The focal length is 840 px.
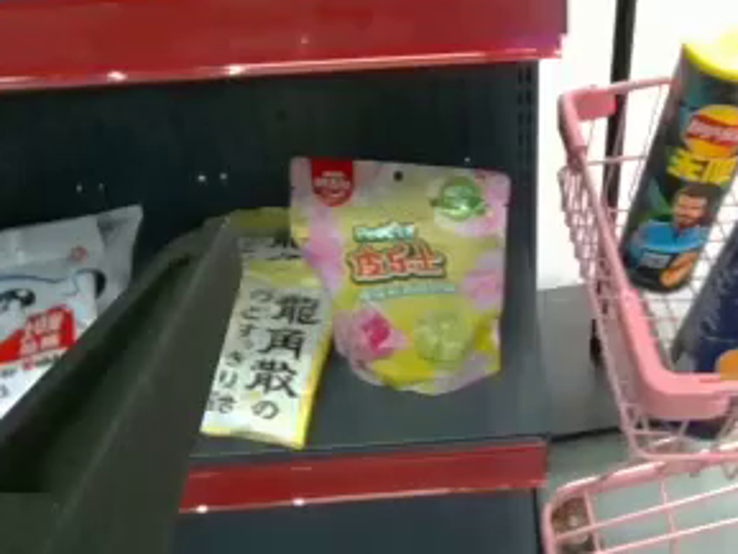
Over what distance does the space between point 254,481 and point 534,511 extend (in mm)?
471

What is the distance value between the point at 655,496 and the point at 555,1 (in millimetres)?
927

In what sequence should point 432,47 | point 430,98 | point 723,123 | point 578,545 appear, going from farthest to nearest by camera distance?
point 578,545
point 430,98
point 723,123
point 432,47

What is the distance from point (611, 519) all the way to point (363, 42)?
0.793m

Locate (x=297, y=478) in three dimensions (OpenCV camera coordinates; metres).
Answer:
(-0.056, 0.166, 0.705)

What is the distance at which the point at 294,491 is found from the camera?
0.708 m

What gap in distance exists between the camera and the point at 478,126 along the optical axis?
80.9 cm

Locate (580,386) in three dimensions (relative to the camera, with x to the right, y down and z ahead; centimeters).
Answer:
(32.9, 17.2, 127.8)

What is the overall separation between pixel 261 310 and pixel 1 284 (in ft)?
0.762

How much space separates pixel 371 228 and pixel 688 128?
243 millimetres

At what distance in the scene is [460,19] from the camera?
387 mm

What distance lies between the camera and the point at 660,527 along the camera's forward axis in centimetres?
110.6

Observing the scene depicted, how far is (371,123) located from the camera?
32.15 inches

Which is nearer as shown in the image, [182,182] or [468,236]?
[468,236]

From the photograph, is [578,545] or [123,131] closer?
[123,131]

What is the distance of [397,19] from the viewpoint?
390 mm

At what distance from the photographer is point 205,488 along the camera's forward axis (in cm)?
71.1

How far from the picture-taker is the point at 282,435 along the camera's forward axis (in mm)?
702

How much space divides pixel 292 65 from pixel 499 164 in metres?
0.462

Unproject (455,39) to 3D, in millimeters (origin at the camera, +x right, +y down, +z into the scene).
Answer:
(41, -110, 390)

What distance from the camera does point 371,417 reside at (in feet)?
2.341

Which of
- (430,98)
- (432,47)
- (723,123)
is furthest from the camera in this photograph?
(430,98)

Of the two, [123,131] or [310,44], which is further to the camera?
[123,131]
